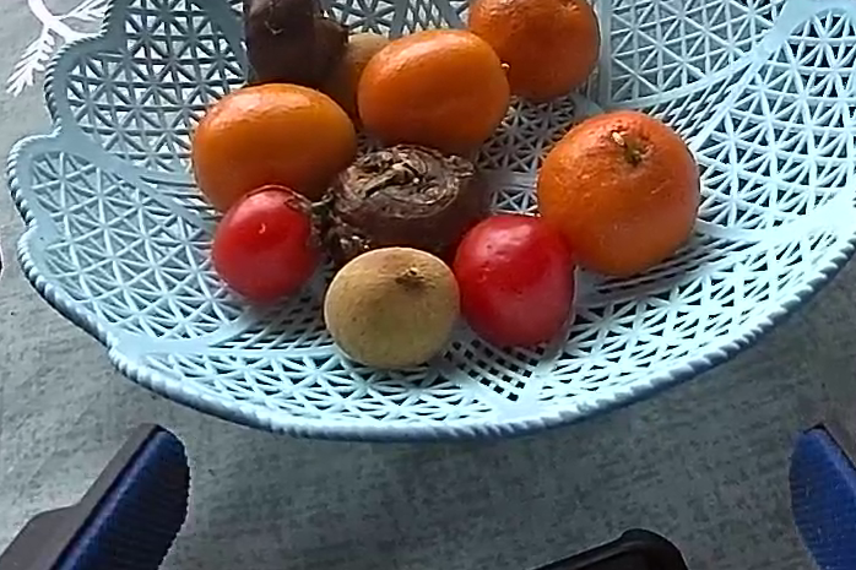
Hey, how wide's the small yellowish round fruit at (391, 299)? (Unit: cm) Answer in JSON.
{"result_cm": 2.8}
Estimate the distance that separates the small yellowish round fruit at (391, 299) and the blue basket at (711, 23). (Unit: cm) Answer in JSON.
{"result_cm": 13.3}
Farther one, the blue basket or the small yellowish round fruit at (391, 299)? Answer in JSON.
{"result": "blue basket"}
